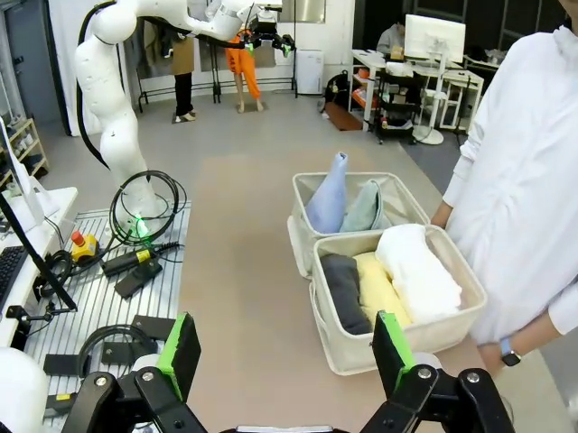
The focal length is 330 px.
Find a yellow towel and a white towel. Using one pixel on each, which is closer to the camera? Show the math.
Yellow towel: at (377, 297), depth ~ 57.2 cm
White towel: at (428, 292), depth ~ 51.7 cm
Compare the depths: 51.7 < 57.2
Closer to the camera: white towel
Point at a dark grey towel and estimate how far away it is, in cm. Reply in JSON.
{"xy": [340, 268], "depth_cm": 59.9}
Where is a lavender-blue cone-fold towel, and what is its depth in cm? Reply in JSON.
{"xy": [326, 207], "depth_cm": 72.7}
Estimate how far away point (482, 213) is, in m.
0.583
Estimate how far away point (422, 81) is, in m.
2.824
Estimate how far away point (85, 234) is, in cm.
100.3
